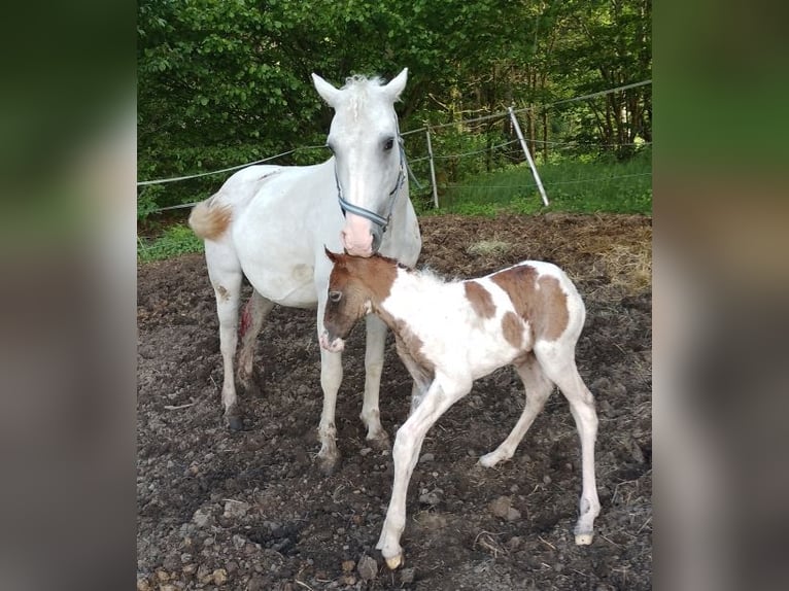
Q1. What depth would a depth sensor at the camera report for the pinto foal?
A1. It's roughly 2.51 m from the lens.

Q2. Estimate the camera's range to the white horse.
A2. Estimated at 3.16 m.

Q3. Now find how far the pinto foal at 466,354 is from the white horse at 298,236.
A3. ~1.00 m

